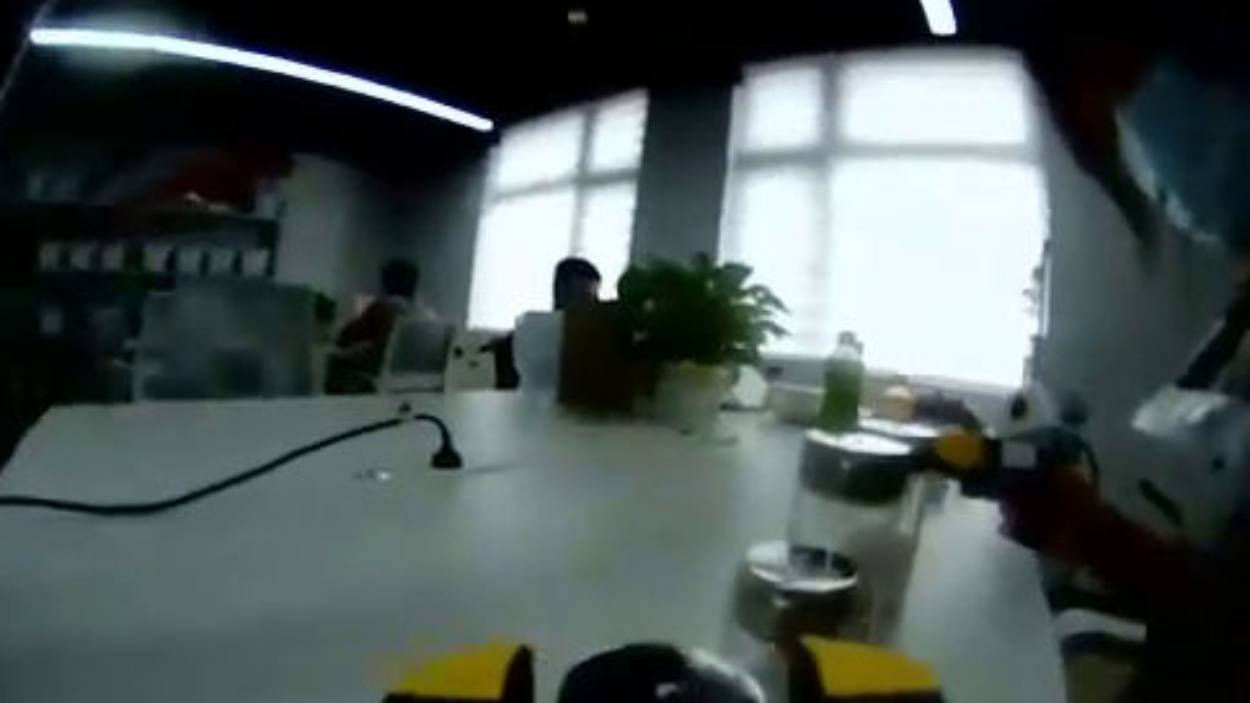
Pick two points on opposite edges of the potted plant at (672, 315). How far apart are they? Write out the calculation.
Actual size ≈ 31.8 cm
Endpoints: (622, 276), (736, 365)
Size in the image = √((736 − 622)² + (365 − 276)²) = 145 px
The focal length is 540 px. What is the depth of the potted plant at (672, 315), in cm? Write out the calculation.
Distance from the camera = focal length × actual size / size in the image = 540 × 31.8 / 145 = 118.4 cm
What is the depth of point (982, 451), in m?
0.37
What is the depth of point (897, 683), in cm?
7.4
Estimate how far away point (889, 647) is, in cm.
27.5
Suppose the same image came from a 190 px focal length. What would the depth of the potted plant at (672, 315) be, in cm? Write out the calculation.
Distance from the camera = focal length × actual size / size in the image = 190 × 31.8 / 145 = 41.7 cm
